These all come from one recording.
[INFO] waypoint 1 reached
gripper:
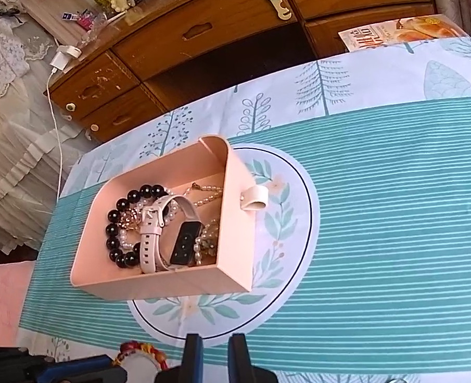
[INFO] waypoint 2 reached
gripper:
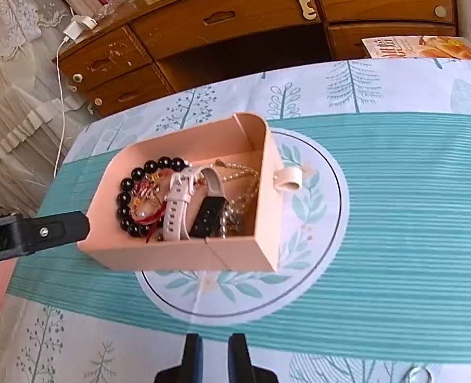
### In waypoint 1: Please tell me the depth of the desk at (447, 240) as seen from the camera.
roughly 18.1 cm

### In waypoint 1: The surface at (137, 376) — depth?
roughly 22.8 cm

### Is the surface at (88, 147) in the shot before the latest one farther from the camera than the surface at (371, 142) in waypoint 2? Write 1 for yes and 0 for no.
1

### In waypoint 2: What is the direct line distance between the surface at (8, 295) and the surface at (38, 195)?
roughly 129.0 cm

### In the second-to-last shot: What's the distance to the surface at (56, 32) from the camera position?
roughly 101.0 cm

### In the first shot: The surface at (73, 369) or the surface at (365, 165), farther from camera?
the surface at (365, 165)

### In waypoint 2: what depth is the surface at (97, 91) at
roughly 101.3 cm

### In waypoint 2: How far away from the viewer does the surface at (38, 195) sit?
roughly 142.1 cm

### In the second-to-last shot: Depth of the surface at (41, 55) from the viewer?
roughly 101.4 cm

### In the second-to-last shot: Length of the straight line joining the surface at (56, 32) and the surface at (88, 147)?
roughly 51.8 cm

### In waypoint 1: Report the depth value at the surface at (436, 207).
roughly 19.8 cm

